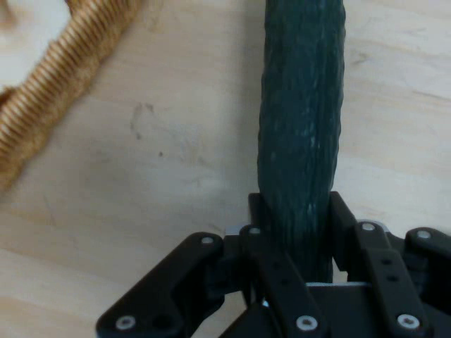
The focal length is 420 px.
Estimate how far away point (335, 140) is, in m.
0.181
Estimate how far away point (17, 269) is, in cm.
24.0
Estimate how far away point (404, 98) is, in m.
0.246
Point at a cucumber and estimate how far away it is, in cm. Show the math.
Pixel: (304, 42)
Opposite edges: (259, 137), (338, 141)
Size in the image = √((338 − 259)² + (141 − 137)²) = 79 px
Actual size ≈ 3.3 cm
Depth = focal length × actual size ÷ size in the image = 420 × 3.3 ÷ 79 = 17.5 cm
